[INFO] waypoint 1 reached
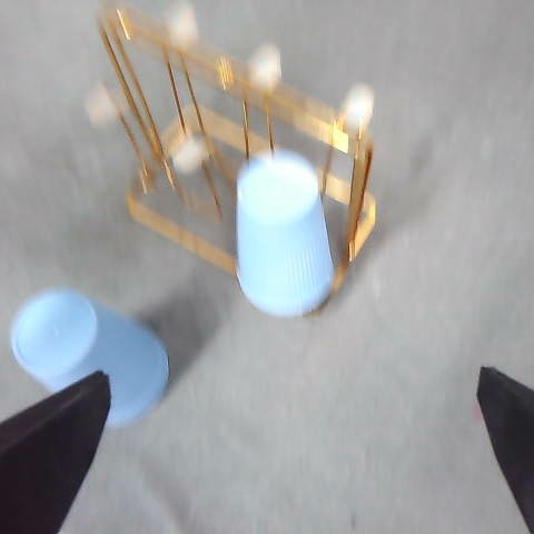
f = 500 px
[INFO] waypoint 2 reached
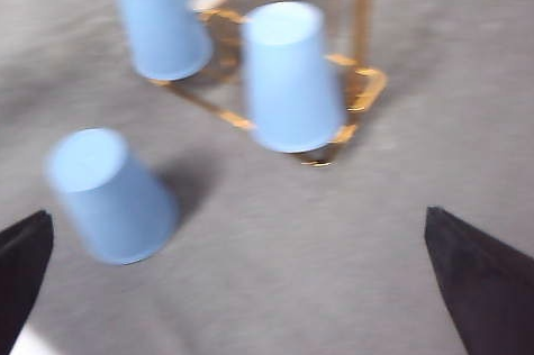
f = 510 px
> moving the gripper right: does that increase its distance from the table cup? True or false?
True
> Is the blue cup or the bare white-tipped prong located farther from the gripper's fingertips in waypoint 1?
The bare white-tipped prong
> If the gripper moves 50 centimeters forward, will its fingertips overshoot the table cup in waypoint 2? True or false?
True
